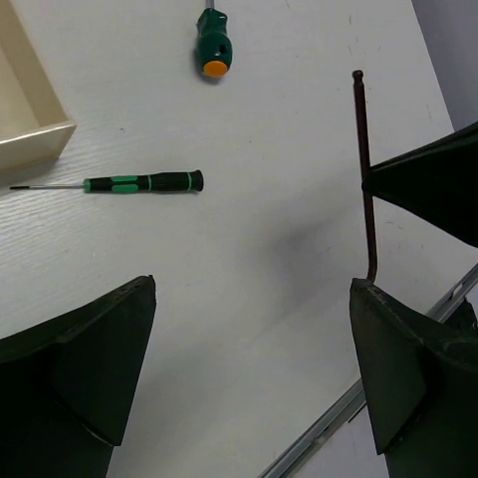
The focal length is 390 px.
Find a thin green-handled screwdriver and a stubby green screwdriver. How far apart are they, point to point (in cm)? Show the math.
Thin green-handled screwdriver: pixel (141, 182), depth: about 32.1 cm
Stubby green screwdriver: pixel (214, 45), depth: about 35.1 cm
Gap across the image: about 14.0 cm
Depth gap = 35.1 - 32.1 = 3.0 cm
Straight-line distance = sqrt(gap across the image^2 + depth gap^2) = sqrt(14.0^2 + 3.0^2) = 14.3 cm
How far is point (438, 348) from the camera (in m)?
0.080
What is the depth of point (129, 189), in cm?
31.7
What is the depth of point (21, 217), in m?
0.280
